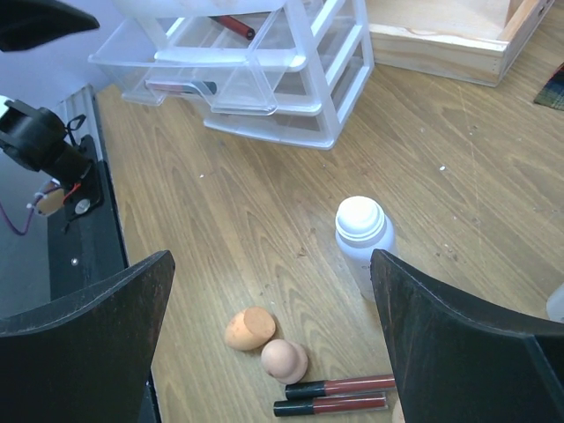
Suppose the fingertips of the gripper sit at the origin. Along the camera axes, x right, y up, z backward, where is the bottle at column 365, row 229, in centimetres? (5.9, 0.9, -7.9)
